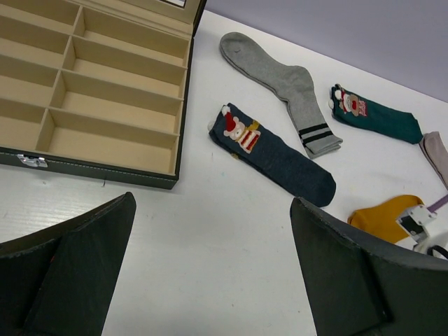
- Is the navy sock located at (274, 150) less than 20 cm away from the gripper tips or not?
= no
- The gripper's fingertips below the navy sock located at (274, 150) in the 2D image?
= yes
